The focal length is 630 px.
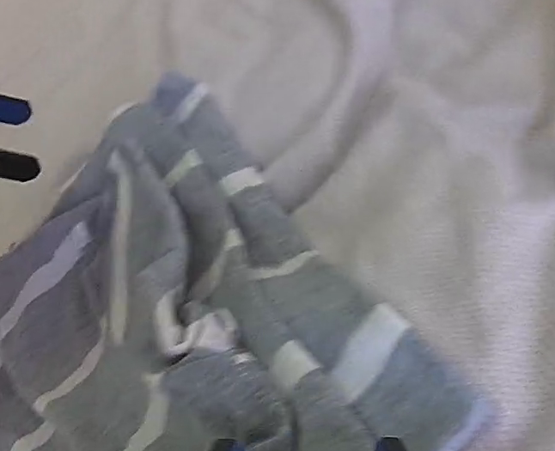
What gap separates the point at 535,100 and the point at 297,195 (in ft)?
0.41

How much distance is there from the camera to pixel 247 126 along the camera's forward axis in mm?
348

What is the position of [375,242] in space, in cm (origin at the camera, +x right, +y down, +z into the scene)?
(4.1, 0.7, 26.5)

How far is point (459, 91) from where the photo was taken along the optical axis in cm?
28.0

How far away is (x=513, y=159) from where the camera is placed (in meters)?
0.25

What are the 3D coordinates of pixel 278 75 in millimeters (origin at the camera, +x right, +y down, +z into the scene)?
(0, -85, 356)

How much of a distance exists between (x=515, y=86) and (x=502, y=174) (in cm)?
4.4

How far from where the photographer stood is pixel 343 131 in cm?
31.8

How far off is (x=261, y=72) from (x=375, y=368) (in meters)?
0.20

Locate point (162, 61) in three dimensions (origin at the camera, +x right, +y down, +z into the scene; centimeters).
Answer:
(-7.9, -11.5, 43.3)

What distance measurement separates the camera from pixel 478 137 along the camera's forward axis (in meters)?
0.26

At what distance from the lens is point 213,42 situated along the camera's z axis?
1.338ft

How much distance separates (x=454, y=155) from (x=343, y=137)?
0.220 ft

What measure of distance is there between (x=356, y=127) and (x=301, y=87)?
0.05 metres

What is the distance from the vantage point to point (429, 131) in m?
0.28

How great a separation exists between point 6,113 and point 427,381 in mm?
285

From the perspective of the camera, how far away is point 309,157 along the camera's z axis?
0.32 meters

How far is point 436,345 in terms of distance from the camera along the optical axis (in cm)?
22.3
